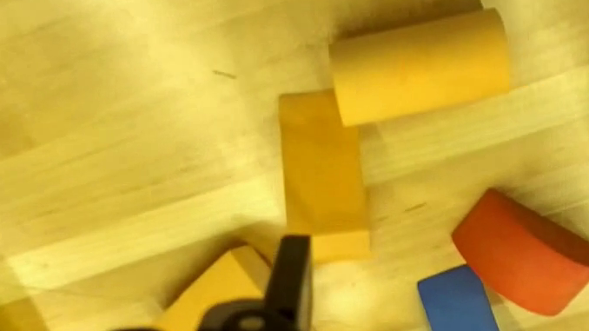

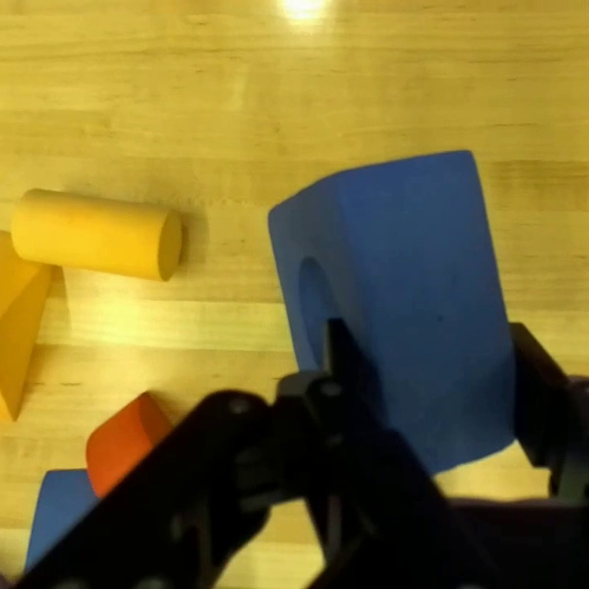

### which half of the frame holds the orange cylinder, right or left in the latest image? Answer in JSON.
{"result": "left"}

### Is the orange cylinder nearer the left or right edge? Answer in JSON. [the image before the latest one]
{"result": "right"}

